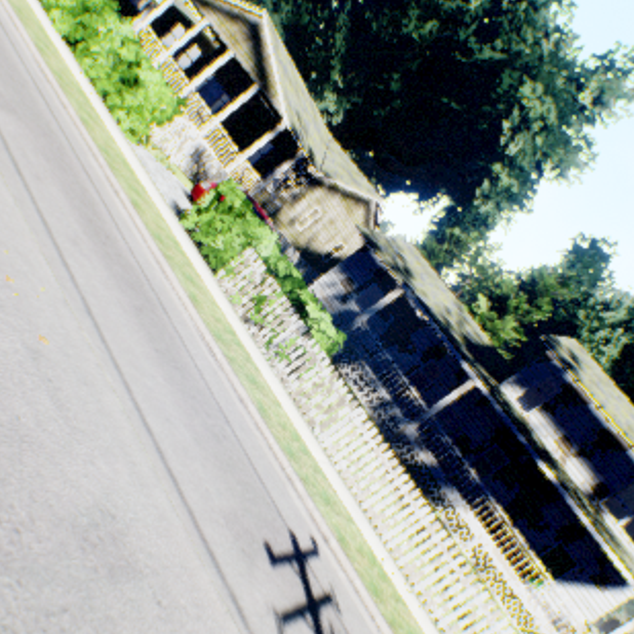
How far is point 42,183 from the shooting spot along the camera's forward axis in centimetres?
970

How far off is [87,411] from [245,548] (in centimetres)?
249

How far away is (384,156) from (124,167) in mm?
59616

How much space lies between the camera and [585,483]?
28459 millimetres

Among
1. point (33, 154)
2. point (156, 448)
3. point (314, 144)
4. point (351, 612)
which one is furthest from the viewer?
point (314, 144)

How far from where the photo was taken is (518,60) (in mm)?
55741

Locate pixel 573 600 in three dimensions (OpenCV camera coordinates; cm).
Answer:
(1085, 1204, 2733)

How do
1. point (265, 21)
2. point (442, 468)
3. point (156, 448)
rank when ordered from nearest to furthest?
point (156, 448), point (442, 468), point (265, 21)

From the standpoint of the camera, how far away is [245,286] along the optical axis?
17.2 meters

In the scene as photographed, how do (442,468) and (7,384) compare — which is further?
(442,468)

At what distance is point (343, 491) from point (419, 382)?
19.5 meters

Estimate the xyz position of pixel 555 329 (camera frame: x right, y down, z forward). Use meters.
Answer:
(19.18, 1.13, 53.27)

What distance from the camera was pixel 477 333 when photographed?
1404 inches

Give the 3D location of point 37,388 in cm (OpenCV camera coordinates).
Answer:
(-249, 65, 580)

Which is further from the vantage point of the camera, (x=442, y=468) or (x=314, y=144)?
(x=314, y=144)

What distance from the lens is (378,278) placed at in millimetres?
33952

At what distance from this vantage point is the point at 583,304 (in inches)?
1851

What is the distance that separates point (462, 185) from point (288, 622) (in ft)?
213

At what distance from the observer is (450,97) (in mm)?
63196

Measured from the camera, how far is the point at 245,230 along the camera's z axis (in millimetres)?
16504

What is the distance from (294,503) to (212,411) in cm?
203

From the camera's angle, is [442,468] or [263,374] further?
[442,468]

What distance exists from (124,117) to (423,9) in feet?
165
